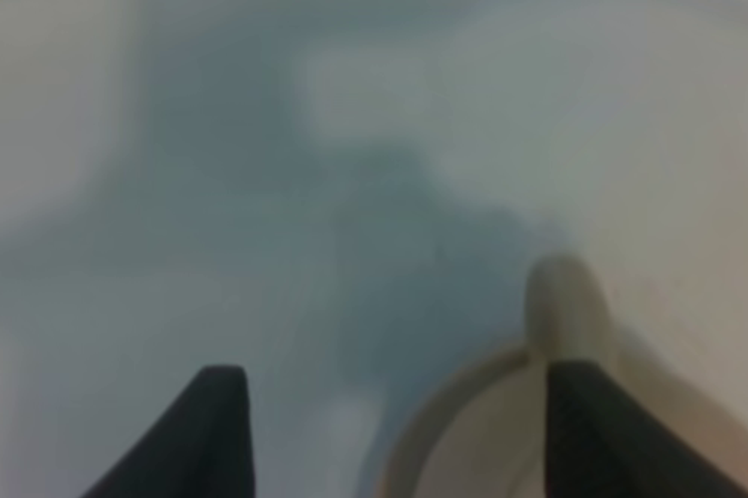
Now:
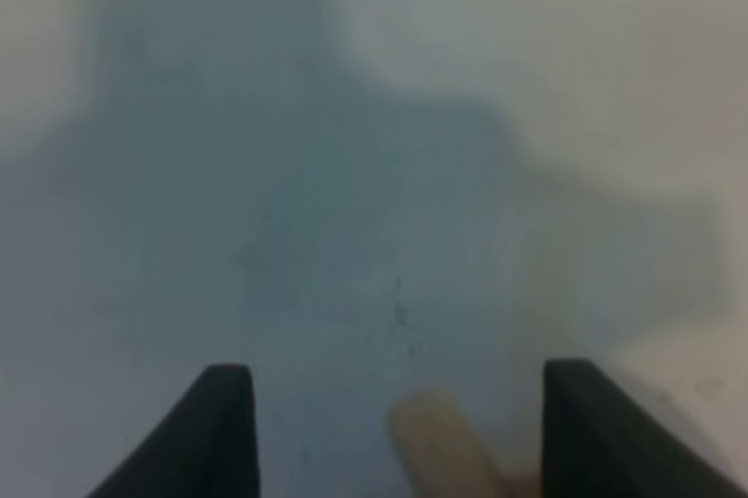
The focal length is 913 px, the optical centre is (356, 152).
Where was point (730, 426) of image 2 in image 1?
[665, 303]
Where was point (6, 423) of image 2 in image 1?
[181, 319]
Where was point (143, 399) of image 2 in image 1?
[269, 301]
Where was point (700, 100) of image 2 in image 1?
[629, 94]
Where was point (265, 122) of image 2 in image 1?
[338, 124]
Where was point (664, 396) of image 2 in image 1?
[618, 286]
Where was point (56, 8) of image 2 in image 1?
[197, 60]
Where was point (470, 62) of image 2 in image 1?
[472, 79]
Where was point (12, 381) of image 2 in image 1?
[183, 293]
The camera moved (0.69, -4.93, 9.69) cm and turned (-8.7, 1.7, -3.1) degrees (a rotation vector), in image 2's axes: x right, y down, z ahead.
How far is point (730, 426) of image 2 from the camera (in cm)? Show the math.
In image 1: (665, 303)
Lens distortion: small
Corrected for the turn = (665, 303) rotated by (8.7, -1.7, 3.1) degrees = (626, 178)
Shift in y = 178 − 426 = -248 px
Pixels from centre = 178 − 152 = 26 px
Depth = (focal length × move down − pixels from centre × move ahead) ÷ shift = (913 × (-4.93) − 26 × 9.69) ÷ (-248) = (-4501.09 − 251.94) ÷ (-248) = -4753.03 ÷ (-248) = 19.2 cm
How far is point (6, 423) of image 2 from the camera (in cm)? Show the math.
In image 1: (181, 319)
Lens distortion: small
Corrected for the turn = (181, 319) rotated by (8.7, -1.7, 3.1) degrees = (151, 169)
Shift in y = 169 − 423 = -254 px
Pixels from centre = 169 − 152 = 17 px
Depth = (focal length × move down − pixels from centre × move ahead) ÷ shift = (913 × (-4.93) − 17 × 9.69) ÷ (-254) = (-4501.09 − 164.73) ÷ (-254) = -4665.82 ÷ (-254) = 18.4 cm
